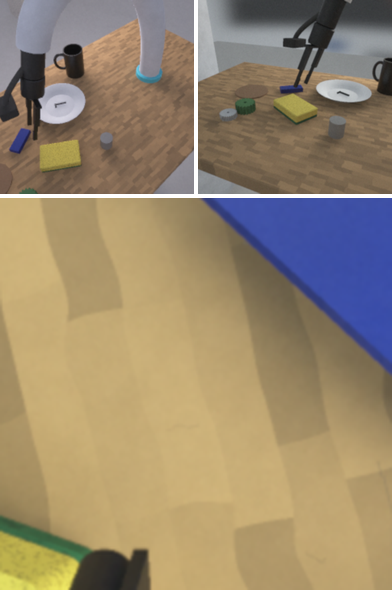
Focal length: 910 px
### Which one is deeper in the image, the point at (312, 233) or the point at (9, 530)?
The point at (9, 530).

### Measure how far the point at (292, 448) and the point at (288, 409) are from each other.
0.6 cm.

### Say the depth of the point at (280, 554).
14.1 cm.

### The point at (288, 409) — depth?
14.0 cm.

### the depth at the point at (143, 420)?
14.5 cm.

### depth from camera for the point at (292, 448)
14.0 cm.

